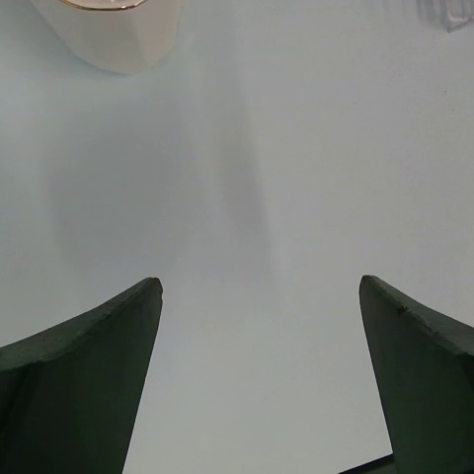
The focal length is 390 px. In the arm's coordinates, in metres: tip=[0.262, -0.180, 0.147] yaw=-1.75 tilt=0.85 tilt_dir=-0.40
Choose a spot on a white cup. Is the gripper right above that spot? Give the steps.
White cup: at (117, 35)
Spot straight below the gripper: (215, 253)
Error right in the image ≈ -0.056 m
Error up in the image ≈ 0.111 m
Image right, in the arm's axes = (cos(yaw), sin(yaw)) = (cos(-1.75), sin(-1.75)) = (-0.178, -0.984)
Image up, in the arm's axes = (-sin(yaw), cos(yaw)) = (0.984, -0.178)
Move = error right · image right + error up · image up = -0.056 · (-0.178, -0.984) + 0.111 · (0.984, -0.178) = (0.119, 0.035) m
New position = tip + move = (0.262, -0.180) + (0.119, 0.035) = (0.381, -0.145) m
Length of the move = √(0.119² + 0.035²) = 0.124 m
Lined up (within 0.02 m)? 0.124 ≥ 0.02, so no
